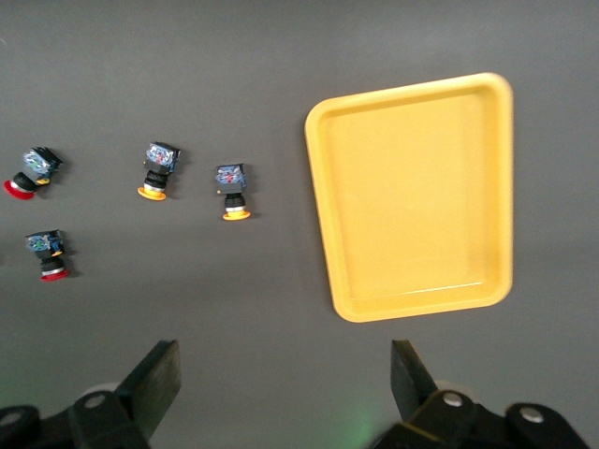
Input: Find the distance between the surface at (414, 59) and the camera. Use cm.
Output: 47.4 cm.
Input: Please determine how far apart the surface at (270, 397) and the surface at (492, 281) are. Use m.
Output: 0.426 m.
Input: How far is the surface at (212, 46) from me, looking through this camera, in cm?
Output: 48.0 cm.
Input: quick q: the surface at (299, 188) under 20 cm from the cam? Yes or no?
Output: No.
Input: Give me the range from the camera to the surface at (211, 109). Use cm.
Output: 50.5 cm.
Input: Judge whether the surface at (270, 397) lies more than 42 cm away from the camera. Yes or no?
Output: Yes.
